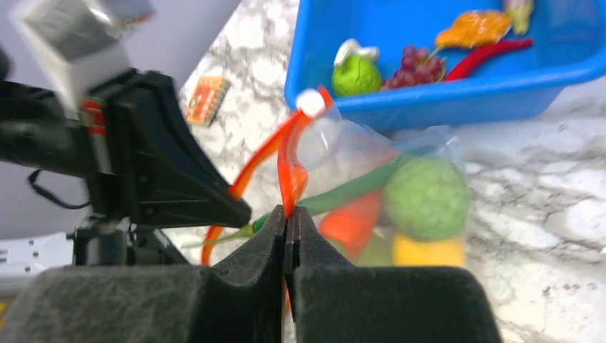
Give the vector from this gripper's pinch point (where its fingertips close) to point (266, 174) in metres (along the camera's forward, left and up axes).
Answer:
(0.348, 0.054, 0.018)

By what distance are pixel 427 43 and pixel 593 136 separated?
0.752 ft

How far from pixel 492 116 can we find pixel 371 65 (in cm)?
16.0

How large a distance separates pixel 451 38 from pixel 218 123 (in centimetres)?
41.0

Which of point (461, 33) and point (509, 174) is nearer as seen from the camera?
point (509, 174)

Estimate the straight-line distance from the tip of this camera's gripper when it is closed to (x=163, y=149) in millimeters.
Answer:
99

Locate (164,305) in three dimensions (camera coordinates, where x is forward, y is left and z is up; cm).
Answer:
(3.1, 1.4, -1.3)

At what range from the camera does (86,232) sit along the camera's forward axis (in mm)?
415

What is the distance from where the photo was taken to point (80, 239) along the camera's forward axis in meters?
0.41

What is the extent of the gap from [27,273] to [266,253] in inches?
16.99

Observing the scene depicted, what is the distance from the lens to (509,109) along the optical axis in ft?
1.09

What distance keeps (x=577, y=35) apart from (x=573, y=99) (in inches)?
3.32

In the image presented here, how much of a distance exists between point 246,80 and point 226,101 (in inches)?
2.15

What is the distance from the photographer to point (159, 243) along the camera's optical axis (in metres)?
0.54

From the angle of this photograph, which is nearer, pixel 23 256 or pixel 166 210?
pixel 166 210

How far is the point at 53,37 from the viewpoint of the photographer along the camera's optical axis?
0.15 m

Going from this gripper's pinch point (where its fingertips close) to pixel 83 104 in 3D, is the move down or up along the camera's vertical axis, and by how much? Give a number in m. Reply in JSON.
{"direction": "up", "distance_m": 0.055}

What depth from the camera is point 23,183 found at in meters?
0.58

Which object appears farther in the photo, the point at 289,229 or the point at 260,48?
the point at 260,48

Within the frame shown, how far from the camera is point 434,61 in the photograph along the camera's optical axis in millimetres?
393

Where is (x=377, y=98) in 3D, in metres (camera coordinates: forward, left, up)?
(0.307, -0.072, 0.075)

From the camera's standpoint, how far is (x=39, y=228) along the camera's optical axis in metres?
0.63

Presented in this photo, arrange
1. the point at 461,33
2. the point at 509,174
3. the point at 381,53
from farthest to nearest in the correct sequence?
the point at 381,53
the point at 461,33
the point at 509,174

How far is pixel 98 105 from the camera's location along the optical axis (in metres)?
0.17

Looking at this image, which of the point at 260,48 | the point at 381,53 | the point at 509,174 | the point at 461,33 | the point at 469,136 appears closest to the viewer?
the point at 509,174

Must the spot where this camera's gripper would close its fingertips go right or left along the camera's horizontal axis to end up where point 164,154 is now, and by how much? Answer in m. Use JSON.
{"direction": "left", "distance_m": 0.081}

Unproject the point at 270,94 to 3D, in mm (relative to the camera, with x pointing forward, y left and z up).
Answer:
(552, 62, 141)
